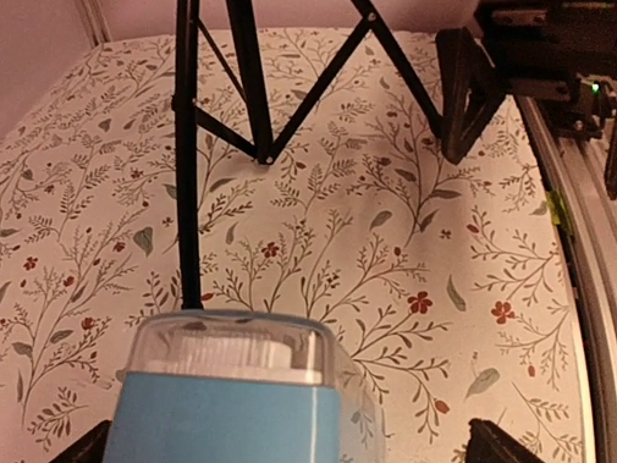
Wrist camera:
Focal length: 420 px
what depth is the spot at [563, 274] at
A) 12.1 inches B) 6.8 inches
A
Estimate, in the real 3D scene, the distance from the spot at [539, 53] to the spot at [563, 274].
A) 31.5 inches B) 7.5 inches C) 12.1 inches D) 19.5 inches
B
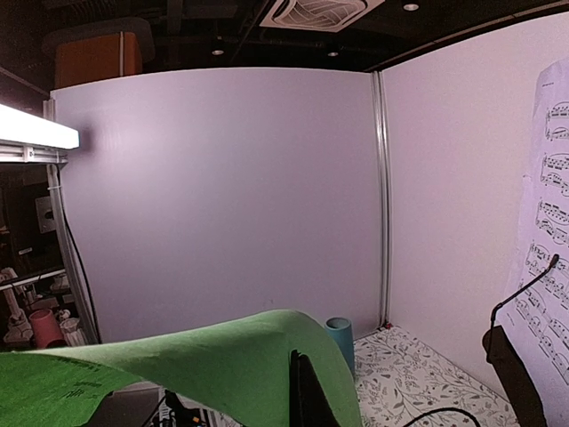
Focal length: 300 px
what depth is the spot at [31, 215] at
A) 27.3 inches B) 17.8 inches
A
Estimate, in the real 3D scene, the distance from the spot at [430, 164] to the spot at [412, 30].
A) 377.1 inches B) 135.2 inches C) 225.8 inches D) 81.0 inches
B
